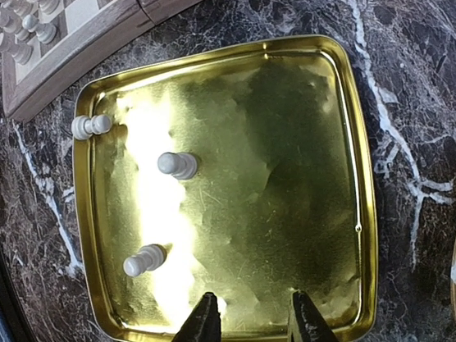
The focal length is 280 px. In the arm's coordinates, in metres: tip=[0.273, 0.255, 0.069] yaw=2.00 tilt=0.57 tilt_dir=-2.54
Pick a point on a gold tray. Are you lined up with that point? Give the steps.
Gold tray: at (272, 219)
Going straight down, the gripper lands at: (265, 267)
Offset right in the picture ≈ 0.004 m
Offset up in the picture ≈ 0.027 m
Picture right, in the arm's axes = (cos(yaw), sin(yaw)) = (cos(2.00), sin(2.00)) = (-0.416, 0.909)
Picture up, in the arm's axes = (-sin(yaw), cos(yaw)) = (-0.909, -0.416)
Move = offset right × picture right + offset up × picture up = 0.004 × (-0.416, 0.909) + 0.027 × (-0.909, -0.416) = (-0.026, -0.008) m
New position = tip + move = (0.273, 0.255) + (-0.026, -0.008) = (0.247, 0.247) m
Length of the move = √((-0.026)² + (-0.008)²) = 0.027 m
Lined up (within 0.02 m)? 0.027 ≥ 0.02, so no
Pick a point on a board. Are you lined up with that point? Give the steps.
Board: at (95, 25)
Going straight down, the gripper lands at: (265, 267)
Offset right in the picture ≈ -0.109 m
Offset up in the picture ≈ 0.150 m
Picture right, in the arm's axes = (cos(yaw), sin(yaw)) = (cos(2.00), sin(2.00)) = (-0.416, 0.909)
Picture up, in the arm's axes = (-sin(yaw), cos(yaw)) = (-0.909, -0.416)
Move = offset right × picture right + offset up × picture up = -0.109 × (-0.416, 0.909) + 0.150 × (-0.909, -0.416) = (-0.091, -0.161) m
New position = tip + move = (0.273, 0.255) + (-0.091, -0.161) = (0.182, 0.094) m
Length of the move = √((-0.091)² + (-0.161)²) = 0.185 m
Lined up (within 0.02 m)? 0.185 ≥ 0.02, so no
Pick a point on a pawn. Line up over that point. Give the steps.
Pawn: at (84, 126)
Going straight down, the gripper lands at: (265, 267)
Offset right in the picture ≈ -0.113 m
Offset up in the picture ≈ 0.082 m
Picture right, in the arm's axes = (cos(yaw), sin(yaw)) = (cos(2.00), sin(2.00)) = (-0.416, 0.909)
Picture up, in the arm's axes = (-sin(yaw), cos(yaw)) = (-0.909, -0.416)
Move = offset right × picture right + offset up × picture up = -0.113 × (-0.416, 0.909) + 0.082 × (-0.909, -0.416) = (-0.028, -0.137) m
New position = tip + move = (0.273, 0.255) + (-0.028, -0.137) = (0.245, 0.118) m
Length of the move = √((-0.028)² + (-0.137)²) = 0.140 m
Lined up to begin with (within 0.02 m)? 0.140 ≥ 0.02, so no
